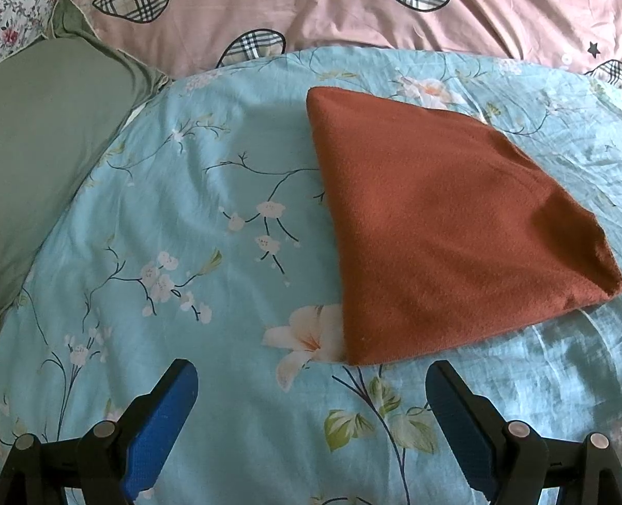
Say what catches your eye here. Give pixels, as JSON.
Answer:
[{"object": "plain matt green fabric pillow", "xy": [2, 171]}]

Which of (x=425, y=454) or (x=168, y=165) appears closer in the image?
(x=425, y=454)

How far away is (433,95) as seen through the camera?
406 millimetres

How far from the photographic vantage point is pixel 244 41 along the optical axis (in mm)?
489

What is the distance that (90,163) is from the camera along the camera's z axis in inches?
15.11

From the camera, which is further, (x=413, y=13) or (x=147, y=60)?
(x=147, y=60)

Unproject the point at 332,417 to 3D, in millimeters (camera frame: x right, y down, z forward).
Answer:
(12, 95, 167)

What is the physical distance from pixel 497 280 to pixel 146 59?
68.4cm

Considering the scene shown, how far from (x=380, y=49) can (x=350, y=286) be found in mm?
487

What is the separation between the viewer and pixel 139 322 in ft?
0.747

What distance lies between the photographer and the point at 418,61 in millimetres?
460

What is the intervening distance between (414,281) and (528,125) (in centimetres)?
36.6

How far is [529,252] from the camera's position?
0.650 ft

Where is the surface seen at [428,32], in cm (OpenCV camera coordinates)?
(21.2, -40.8, 45.5)

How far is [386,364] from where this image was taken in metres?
0.185

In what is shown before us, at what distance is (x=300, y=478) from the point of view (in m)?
0.146

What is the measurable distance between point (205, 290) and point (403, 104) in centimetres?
30.4

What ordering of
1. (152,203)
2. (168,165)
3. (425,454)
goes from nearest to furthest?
(425,454) < (152,203) < (168,165)
